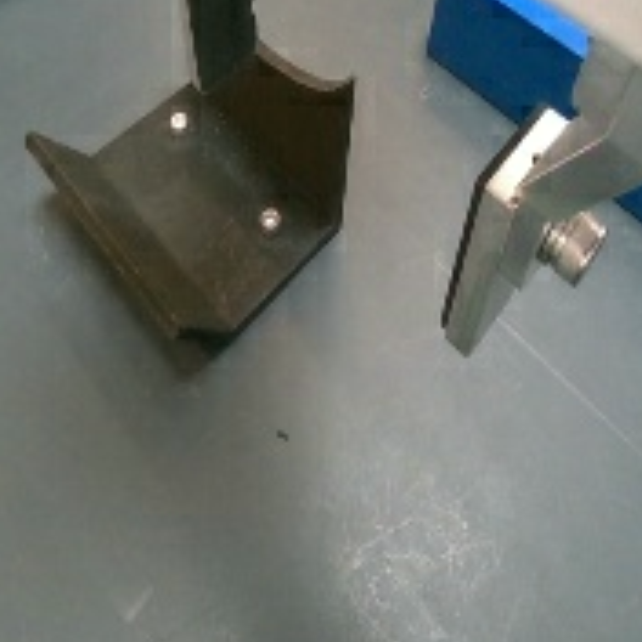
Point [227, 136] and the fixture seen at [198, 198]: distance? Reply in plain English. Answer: The 3D distance between point [227, 136] and the fixture seen at [198, 198] comes to 0.038 m.
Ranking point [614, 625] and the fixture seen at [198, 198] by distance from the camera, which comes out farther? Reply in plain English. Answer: Ranking point [614, 625] and the fixture seen at [198, 198] by depth, the farther comes out as the fixture seen at [198, 198].
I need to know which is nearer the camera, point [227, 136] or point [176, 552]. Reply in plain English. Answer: The nearer to the camera, of point [227, 136] and point [176, 552], is point [176, 552].
